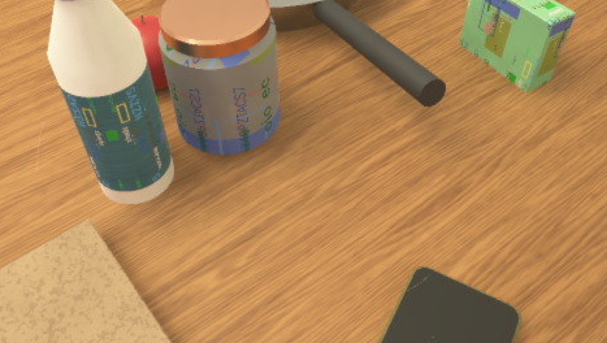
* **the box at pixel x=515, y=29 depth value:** 47.4 centimetres
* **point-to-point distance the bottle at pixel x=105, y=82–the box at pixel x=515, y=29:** 33.0 centimetres
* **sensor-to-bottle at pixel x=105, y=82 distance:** 33.4 centimetres
